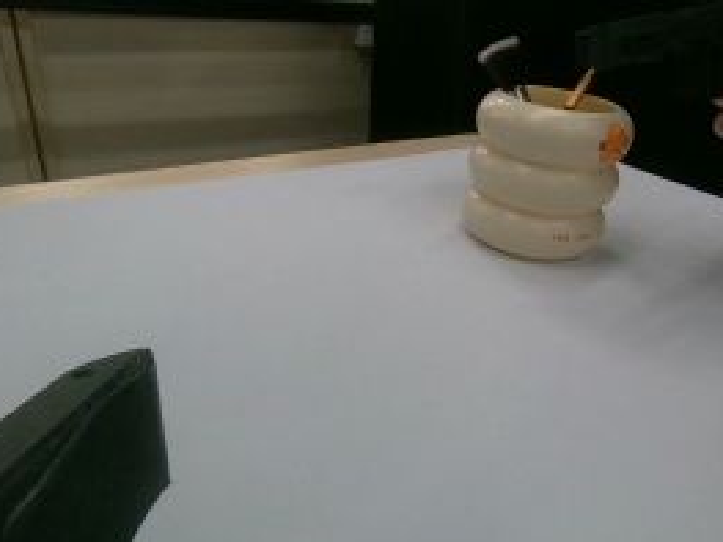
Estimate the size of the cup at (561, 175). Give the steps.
Physical size ≈ 9.5 cm
Endpoints: (472, 162), (616, 184)
Size in pixels = √((616 - 472)² + (184 - 162)²) = 146 px
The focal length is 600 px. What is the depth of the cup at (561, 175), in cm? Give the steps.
Depth = focal length · physical size / size in pixels = 600 · 9.5 / 146 = 39.0 cm
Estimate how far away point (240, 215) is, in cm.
41.7
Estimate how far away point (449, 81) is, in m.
1.525
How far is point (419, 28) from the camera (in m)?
1.410
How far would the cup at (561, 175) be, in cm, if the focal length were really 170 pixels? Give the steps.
Depth = focal length · physical size / size in pixels = 170 · 9.5 / 146 = 11.1 cm
